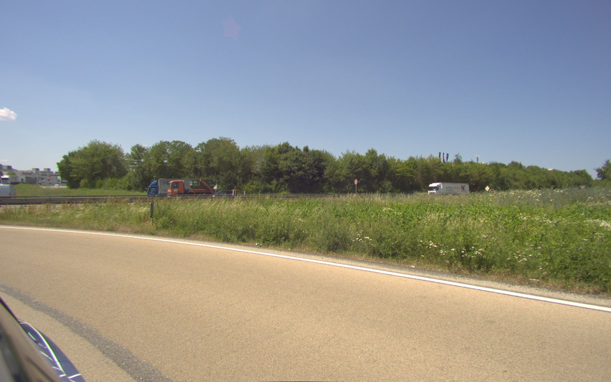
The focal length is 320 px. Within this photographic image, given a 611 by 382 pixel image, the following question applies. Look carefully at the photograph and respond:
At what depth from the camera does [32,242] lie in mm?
9255

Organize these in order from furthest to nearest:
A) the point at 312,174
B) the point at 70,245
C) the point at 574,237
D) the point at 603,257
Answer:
the point at 312,174, the point at 70,245, the point at 574,237, the point at 603,257

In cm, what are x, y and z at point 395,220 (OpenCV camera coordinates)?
(241, 75, 808)

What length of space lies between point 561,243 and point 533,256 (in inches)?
23.3

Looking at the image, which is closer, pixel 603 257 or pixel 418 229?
pixel 603 257

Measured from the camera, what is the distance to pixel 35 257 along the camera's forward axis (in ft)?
23.6

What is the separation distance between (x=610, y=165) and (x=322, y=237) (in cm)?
8200

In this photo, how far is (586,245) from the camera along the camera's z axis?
4.49 metres

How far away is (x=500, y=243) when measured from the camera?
5.44m

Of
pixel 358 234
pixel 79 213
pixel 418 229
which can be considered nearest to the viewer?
pixel 418 229

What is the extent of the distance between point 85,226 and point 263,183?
67.0 metres

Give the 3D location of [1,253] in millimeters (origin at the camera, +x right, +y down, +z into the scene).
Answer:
(-7302, 1497, 7743)

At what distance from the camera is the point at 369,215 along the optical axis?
9624 millimetres

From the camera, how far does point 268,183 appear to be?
79.4 metres

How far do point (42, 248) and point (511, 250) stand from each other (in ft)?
34.9

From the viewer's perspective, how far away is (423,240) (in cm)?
655

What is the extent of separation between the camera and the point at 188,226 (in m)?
9.77

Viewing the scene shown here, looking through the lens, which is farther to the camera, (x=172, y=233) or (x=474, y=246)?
(x=172, y=233)

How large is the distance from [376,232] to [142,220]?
993 centimetres

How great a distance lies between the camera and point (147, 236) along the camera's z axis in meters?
9.78

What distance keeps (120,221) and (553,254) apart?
13.7 m

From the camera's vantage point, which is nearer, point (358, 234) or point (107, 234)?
point (358, 234)

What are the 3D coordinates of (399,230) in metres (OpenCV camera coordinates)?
(2.35, 0.94, 7.56)
